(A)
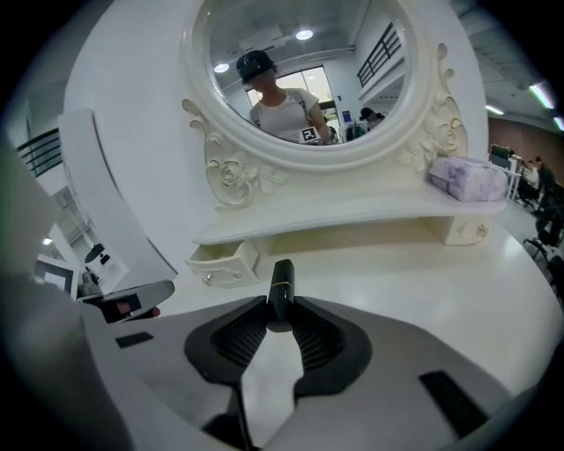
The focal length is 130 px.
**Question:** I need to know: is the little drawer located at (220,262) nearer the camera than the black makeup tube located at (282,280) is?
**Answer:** No.

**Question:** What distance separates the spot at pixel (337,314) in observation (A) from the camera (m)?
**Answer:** 0.072

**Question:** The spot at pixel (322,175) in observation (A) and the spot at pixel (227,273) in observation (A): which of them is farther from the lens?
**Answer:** spot at pixel (322,175) in observation (A)

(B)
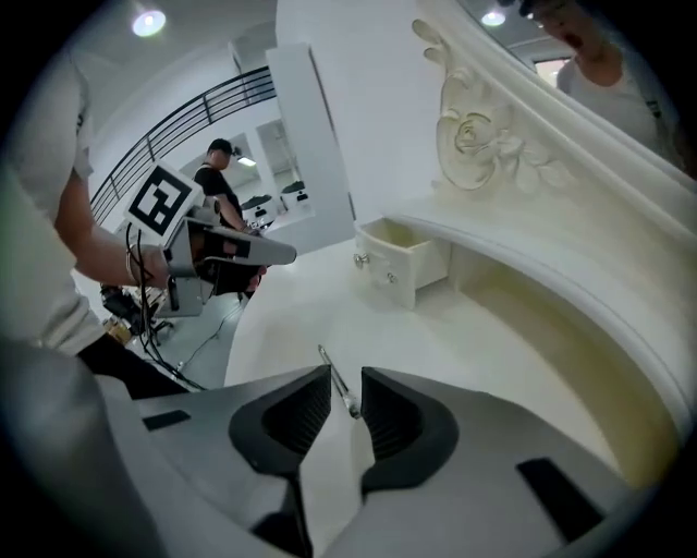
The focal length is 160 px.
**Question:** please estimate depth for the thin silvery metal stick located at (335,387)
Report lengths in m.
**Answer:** 0.139

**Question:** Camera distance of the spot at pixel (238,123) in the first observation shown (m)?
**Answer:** 0.220

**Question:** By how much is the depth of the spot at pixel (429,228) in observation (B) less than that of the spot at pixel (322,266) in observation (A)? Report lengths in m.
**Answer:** 0.077

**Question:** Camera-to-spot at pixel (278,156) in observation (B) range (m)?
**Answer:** 3.144

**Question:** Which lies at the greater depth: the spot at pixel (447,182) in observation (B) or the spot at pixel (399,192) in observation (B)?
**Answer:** spot at pixel (399,192) in observation (B)

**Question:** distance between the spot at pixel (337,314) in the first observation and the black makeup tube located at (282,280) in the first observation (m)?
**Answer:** 0.059

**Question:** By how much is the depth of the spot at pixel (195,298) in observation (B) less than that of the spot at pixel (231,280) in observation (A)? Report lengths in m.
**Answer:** 0.084

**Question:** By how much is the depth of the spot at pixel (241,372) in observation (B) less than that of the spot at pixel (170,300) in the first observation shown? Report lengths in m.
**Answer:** 0.090

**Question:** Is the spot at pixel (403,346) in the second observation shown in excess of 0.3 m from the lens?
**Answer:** No.

